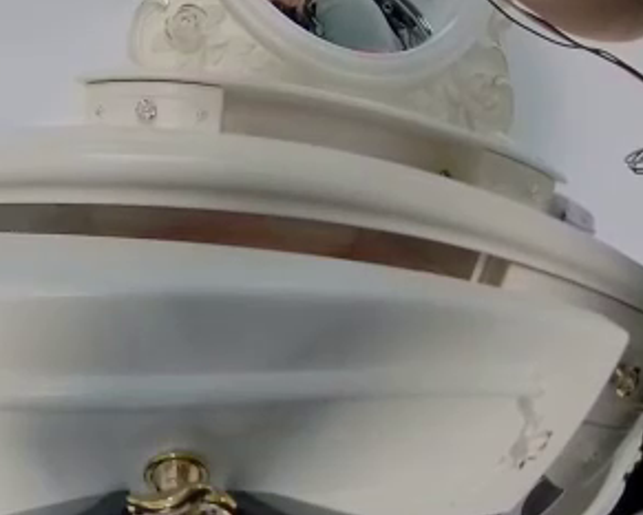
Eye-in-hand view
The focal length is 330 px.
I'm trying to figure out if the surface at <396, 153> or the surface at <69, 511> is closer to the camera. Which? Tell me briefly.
The closer one is the surface at <69, 511>.
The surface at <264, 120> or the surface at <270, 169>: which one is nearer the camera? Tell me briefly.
the surface at <270, 169>
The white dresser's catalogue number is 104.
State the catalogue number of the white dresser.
Catalogue number 104.
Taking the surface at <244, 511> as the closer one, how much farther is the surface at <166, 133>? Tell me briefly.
Around 63 mm deeper.
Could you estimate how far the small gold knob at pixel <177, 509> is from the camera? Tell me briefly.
About 67 mm.
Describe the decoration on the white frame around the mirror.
The frame has raised, carved-looking floral decoration, including a rose-like flower.
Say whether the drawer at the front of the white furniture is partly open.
Yes, the drawer is partly open, with a gap showing along its top edge.
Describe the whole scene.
A close, low view shows a white dresser or vanity with a curved top, a partly open drawer and gold-coloured hardware. Above it is a mirror in an ornate white frame, set against a pale wall. A thin dark wire crosses the upper right corner.
